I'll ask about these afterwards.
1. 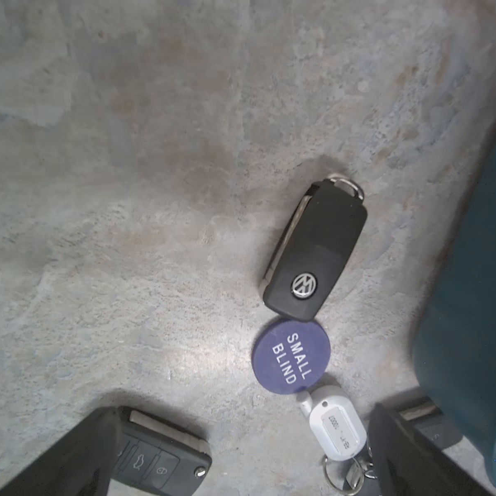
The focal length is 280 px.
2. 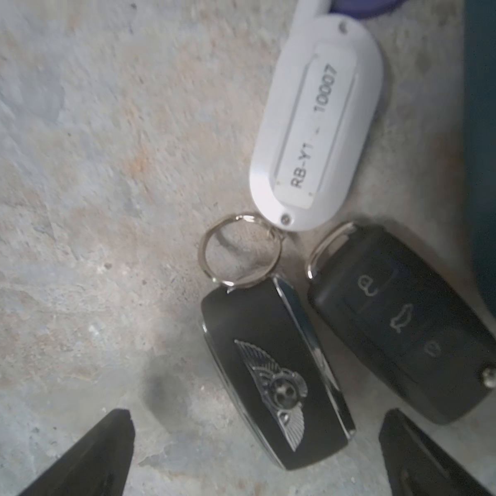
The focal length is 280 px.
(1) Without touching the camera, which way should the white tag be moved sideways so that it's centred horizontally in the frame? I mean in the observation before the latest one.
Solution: left
